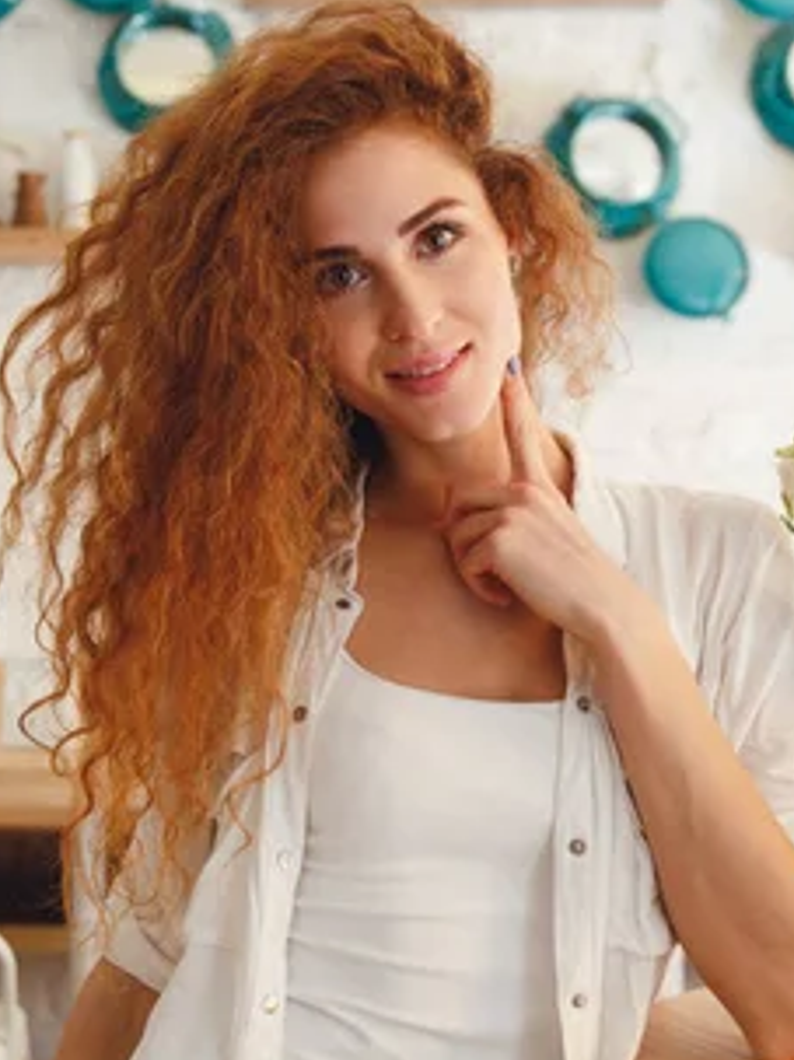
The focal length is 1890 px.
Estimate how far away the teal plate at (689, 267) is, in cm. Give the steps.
Opposite edges: (642, 267), (750, 267)
Actual span ~ 22.8 cm
Apparent span = 750 - 642 = 108 px
Depth = focal length * actual span / apparent span = 1890 * 22.8 / 108 = 399.0 cm
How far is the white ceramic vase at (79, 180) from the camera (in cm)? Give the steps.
Opposite edges: (78, 130), (78, 231)
Actual span ~ 20.4 cm
Apparent span = 231 - 130 = 101 px
Depth = focal length * actual span / apparent span = 1890 * 20.4 / 101 = 381.7 cm
